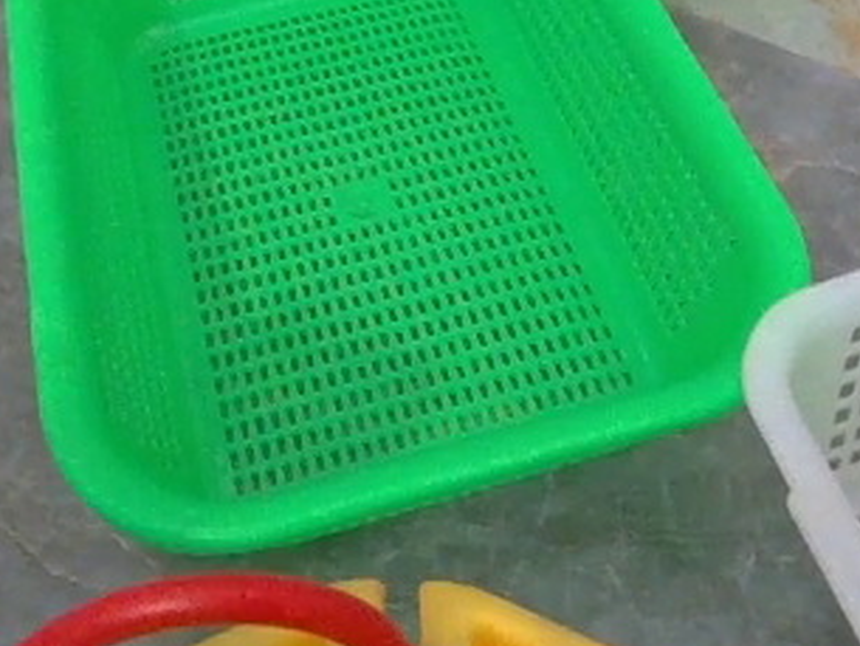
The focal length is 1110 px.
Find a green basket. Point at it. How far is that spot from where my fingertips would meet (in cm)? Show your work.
Where the fingertips would meet: at (419, 642), depth ≈ 9.3 cm
Green basket: at (398, 215), depth ≈ 51.5 cm
Forward = object depth - fingertip depth = 51.5 - 9.3 = 42.2 cm
Right of the fingertips ≈ -0.8 cm
Down from the fingertips ≈ -4.1 cm
Total distance = sqrt(forward^2 + right^2 + down^2) = sqrt(42.2^2 + (-0.8)^2 + (-4.1)^2) = 42.4 cm
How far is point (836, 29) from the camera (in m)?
0.559
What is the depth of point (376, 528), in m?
0.429
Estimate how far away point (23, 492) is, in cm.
44.5
